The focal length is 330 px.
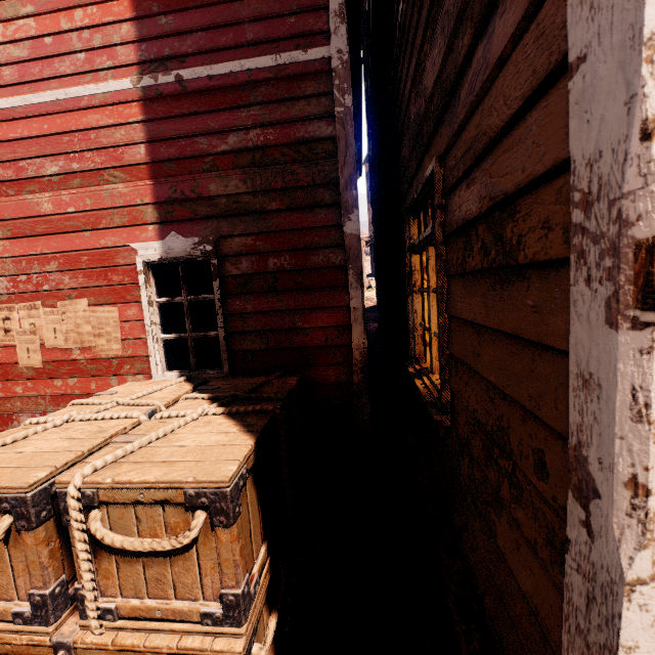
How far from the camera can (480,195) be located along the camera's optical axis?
1253 millimetres

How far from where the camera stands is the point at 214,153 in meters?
3.49

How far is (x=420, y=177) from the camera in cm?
246

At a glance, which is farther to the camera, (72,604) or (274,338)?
(274,338)

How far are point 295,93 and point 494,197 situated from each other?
3084 mm

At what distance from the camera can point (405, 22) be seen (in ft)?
8.86

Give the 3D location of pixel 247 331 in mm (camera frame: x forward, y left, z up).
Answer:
(3691, 906, -40)

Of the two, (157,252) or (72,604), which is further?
(157,252)

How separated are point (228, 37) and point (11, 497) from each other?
424 centimetres

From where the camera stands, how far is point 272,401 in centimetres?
275

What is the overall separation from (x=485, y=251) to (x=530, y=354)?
1.50 feet

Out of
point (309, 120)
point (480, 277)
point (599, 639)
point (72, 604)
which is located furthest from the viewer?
point (309, 120)

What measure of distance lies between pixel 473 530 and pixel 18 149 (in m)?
5.63

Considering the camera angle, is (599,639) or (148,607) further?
(148,607)

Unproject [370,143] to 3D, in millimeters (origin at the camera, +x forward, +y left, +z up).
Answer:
(9531, -1266, 5346)

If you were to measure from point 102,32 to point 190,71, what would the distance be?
107 centimetres

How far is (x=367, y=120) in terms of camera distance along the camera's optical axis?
10961 mm

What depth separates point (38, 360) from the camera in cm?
401

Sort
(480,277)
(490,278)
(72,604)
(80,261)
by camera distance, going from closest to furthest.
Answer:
(490,278) → (480,277) → (72,604) → (80,261)

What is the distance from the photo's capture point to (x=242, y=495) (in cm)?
188

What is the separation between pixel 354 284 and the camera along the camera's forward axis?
349 cm

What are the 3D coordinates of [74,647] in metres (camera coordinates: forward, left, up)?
(1.80, 1.39, -1.76)

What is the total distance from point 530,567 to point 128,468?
1.91 m
